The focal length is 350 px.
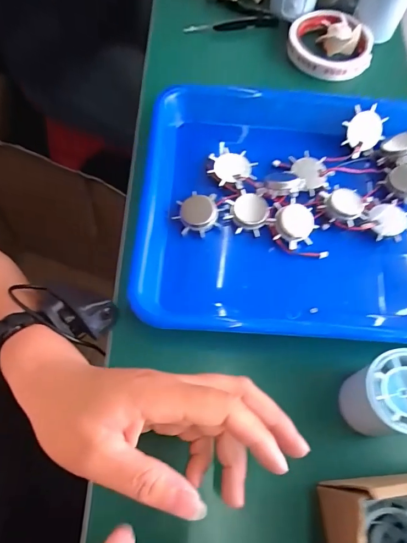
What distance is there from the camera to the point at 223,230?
327mm

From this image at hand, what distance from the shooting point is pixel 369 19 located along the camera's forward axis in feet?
1.541

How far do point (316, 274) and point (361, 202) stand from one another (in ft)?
0.282

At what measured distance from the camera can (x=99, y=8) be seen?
25.59 inches

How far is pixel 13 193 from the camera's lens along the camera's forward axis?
0.821 m

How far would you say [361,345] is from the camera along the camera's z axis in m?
0.256

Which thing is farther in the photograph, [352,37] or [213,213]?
[352,37]

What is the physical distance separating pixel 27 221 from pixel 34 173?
4.53 inches

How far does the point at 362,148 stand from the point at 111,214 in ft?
1.908

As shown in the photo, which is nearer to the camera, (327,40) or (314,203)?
(314,203)

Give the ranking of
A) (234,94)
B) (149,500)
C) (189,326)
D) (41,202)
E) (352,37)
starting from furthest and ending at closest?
1. (41,202)
2. (352,37)
3. (234,94)
4. (189,326)
5. (149,500)

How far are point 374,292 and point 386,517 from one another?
17.4 cm

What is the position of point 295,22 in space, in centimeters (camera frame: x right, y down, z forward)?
(10.2, -26.3, 45.7)

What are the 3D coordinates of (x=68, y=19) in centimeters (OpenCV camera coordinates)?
(-23.0, -41.1, 70.7)

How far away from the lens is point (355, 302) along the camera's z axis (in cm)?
29.3

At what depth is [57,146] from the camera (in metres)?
0.853

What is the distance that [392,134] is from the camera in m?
0.378

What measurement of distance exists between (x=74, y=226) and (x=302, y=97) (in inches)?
24.72

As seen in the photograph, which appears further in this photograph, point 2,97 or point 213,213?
point 2,97

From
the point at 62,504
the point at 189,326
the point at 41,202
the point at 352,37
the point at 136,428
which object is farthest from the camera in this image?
the point at 41,202

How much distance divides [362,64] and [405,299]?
0.267m

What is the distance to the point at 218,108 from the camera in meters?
0.382

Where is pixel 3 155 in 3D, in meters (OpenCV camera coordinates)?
(-0.420, -0.226, 0.802)
